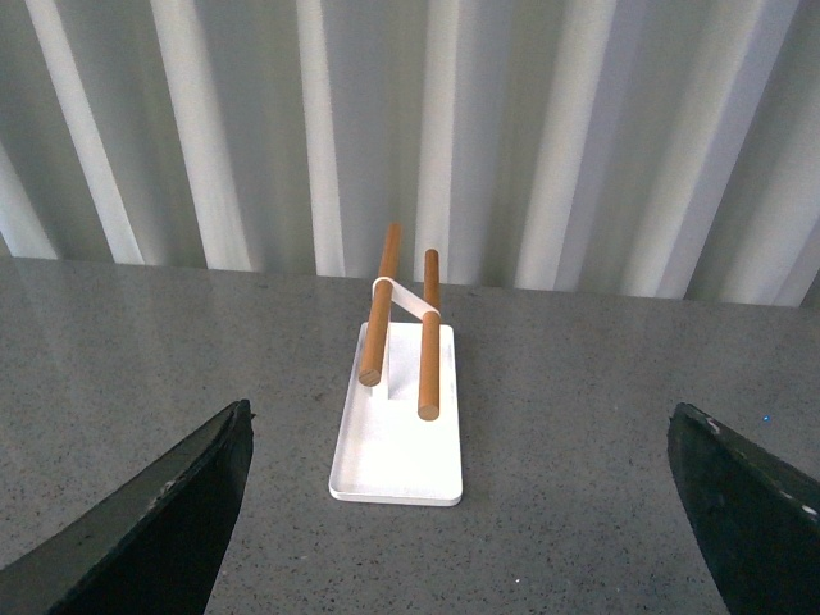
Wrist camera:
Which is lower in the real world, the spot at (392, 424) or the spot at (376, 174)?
the spot at (392, 424)

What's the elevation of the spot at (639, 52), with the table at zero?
approximately 30.4 centimetres

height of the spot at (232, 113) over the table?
approximately 22.1 centimetres

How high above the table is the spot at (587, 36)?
approximately 31.9 centimetres

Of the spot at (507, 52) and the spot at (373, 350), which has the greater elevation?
the spot at (507, 52)

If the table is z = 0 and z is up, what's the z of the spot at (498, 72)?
approximately 27.9 centimetres

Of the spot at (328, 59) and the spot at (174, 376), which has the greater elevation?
the spot at (328, 59)

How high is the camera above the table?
approximately 34.2 centimetres

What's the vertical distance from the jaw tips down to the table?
approximately 27.1 centimetres

